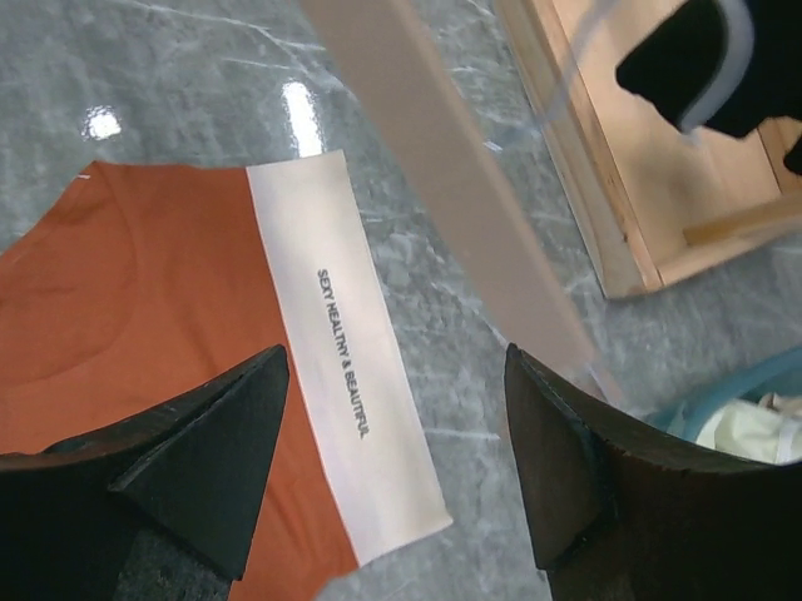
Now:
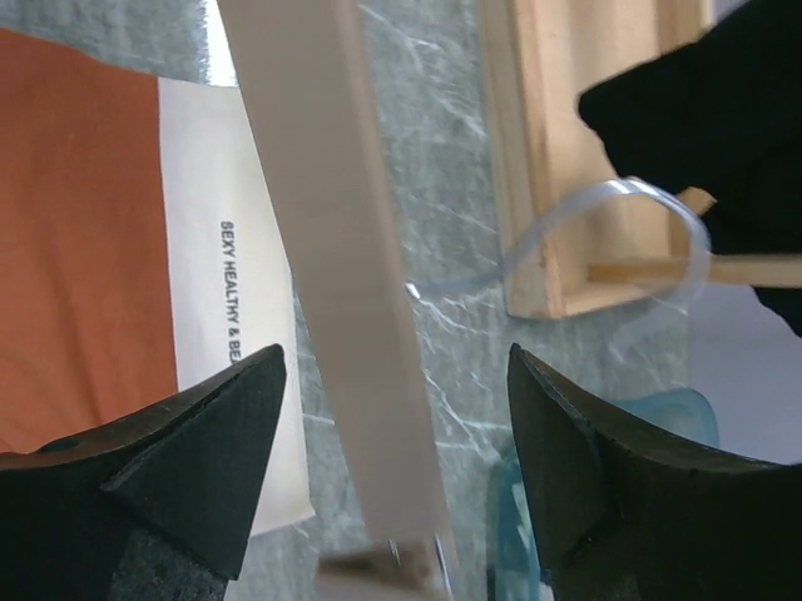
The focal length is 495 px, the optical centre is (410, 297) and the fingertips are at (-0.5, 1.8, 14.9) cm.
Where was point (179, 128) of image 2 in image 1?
[270, 201]
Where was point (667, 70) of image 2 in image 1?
[691, 16]
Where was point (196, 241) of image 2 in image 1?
[300, 292]
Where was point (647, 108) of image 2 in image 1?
[683, 56]
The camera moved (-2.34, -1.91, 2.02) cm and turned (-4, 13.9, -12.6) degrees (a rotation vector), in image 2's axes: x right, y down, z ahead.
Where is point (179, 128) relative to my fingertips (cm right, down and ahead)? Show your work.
In image 1: (270, 201)
Lens distortion: small
With the camera's turn undone = (270, 201) rotated by (4, -13.9, 12.6) degrees = (157, 107)
Shift in x = 157 − 179 = -22 px
Pixels from centre = 157 − 410 = -253 px
Depth = (focal length × move right − pixels from centre × move ahead) / shift = (495 × (-2.34) − (-253) × 2.02) / (-22) = (-1158.3 − (-511.06)) / (-22) = -647.24 / (-22) = 29.4 cm
Right of the camera ≈ -13.9 cm
Down from the camera ≈ -10.2 cm
Offset = (right, down, depth) − fingertips = (-13.9, -10.2, 29.4) − (-0.5, 1.8, 14.9) = (-13.4, -12.0, 14.5) cm
Between the fingers? no
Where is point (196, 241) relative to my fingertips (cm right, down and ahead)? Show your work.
In image 1: (300, 292)
Lens distortion: small
With the camera's turn undone = (300, 292) rotated by (4, -13.9, 12.6) degrees = (172, 215)
Shift in y = 215 − 241 = -26 px
Pixels from centre = 215 − 297 = -82 px
Depth = (focal length × move down − pixels from centre × move ahead) / shift = (495 × (-1.91) − (-82) × 2.02) / (-26) = (-945.45 − (-165.64)) / (-26) = -779.81 / (-26) = 30.0 cm
Right of the camera ≈ -13.1 cm
Down from the camera ≈ -3.5 cm
Offset = (right, down, depth) − fingertips = (-13.1, -3.5, 30.0) − (-0.5, 1.8, 14.9) = (-12.6, -5.3, 15.1) cm
Between the fingers? no
